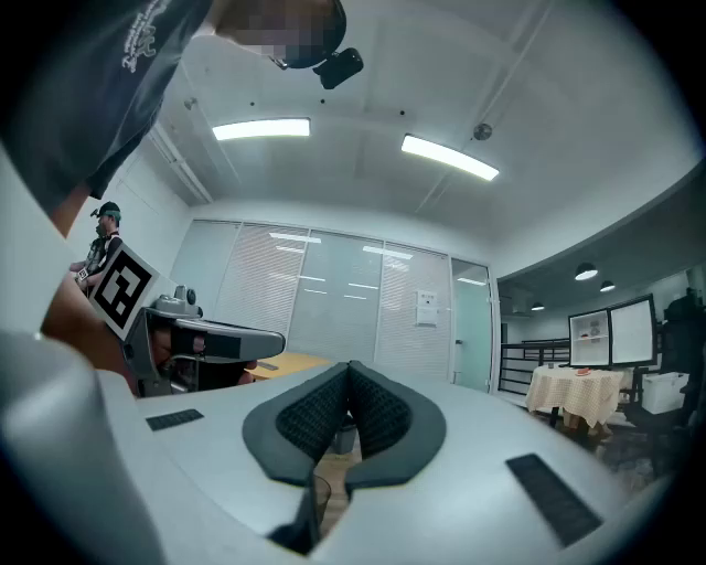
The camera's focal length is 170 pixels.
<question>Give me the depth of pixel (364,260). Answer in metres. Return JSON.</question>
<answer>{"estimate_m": 2.303}</answer>
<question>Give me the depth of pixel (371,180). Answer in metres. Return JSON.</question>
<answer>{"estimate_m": 2.505}</answer>
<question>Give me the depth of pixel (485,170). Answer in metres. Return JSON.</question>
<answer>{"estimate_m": 1.425}</answer>
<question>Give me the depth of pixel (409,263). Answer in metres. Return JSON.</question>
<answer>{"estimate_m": 2.376}</answer>
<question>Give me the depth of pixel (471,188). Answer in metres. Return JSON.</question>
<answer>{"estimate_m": 2.062}</answer>
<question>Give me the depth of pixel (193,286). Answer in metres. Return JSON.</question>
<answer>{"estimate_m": 1.869}</answer>
